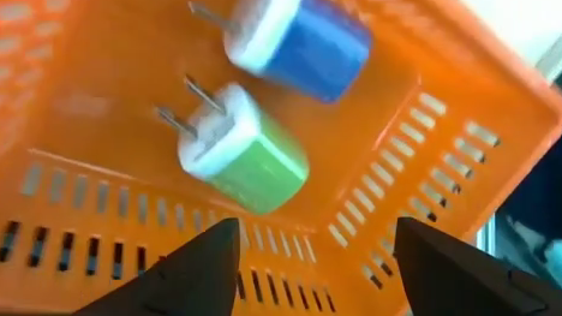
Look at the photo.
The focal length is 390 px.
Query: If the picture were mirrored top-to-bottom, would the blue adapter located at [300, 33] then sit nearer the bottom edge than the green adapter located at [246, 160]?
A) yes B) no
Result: A)
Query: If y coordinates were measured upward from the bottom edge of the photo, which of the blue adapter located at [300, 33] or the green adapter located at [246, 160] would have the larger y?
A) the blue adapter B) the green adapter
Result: A)
